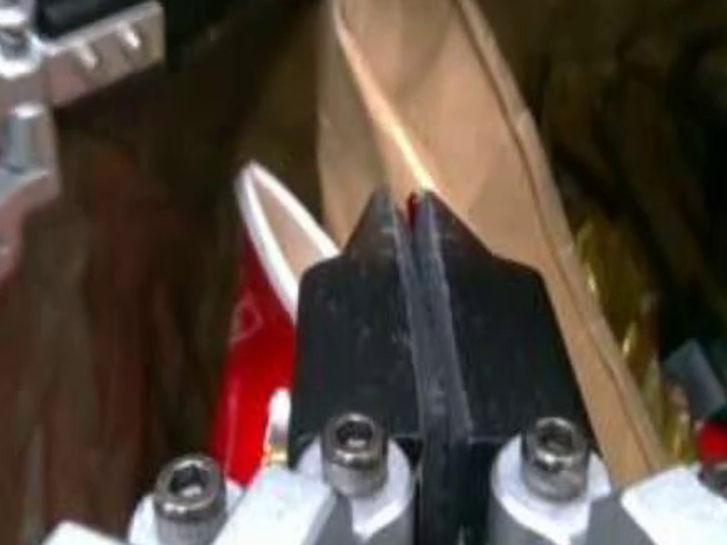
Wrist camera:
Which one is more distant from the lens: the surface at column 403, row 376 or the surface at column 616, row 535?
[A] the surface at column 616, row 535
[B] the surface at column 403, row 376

[B] the surface at column 403, row 376

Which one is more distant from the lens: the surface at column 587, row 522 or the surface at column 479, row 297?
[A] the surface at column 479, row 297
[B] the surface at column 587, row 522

[A] the surface at column 479, row 297

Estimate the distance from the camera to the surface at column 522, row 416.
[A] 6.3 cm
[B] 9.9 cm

[B] 9.9 cm

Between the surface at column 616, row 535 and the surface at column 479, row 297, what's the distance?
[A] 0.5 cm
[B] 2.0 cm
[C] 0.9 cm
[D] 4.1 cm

[D] 4.1 cm

